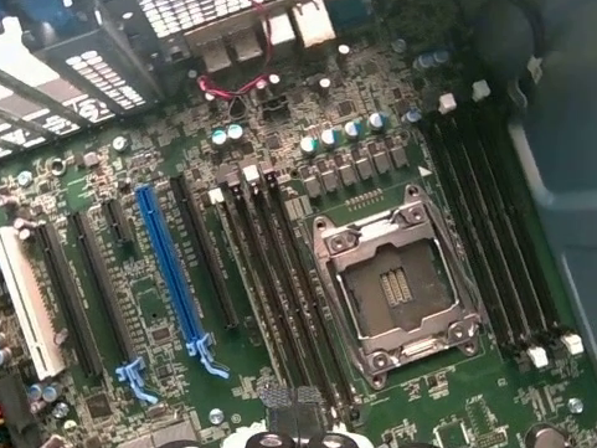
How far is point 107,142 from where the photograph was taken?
0.904ft

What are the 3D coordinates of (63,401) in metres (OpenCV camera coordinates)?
(-0.135, 0.102, 0.273)

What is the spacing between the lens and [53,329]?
27.2cm

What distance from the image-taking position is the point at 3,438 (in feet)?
0.812

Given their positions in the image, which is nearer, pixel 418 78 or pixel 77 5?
pixel 77 5

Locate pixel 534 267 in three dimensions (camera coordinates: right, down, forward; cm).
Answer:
(13.4, 2.5, 28.5)

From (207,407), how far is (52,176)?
160 mm

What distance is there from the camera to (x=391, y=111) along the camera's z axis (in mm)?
285

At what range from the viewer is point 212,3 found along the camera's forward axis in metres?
0.226

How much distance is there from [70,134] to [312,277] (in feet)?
0.528

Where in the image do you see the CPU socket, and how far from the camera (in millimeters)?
(394, 286), 283 millimeters

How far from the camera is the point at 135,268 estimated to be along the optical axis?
0.905ft

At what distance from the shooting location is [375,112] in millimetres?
281

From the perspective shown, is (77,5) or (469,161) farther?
(469,161)

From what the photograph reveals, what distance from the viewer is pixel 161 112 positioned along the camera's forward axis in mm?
277

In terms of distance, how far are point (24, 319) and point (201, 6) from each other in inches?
7.45

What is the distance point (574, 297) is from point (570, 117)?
0.106m
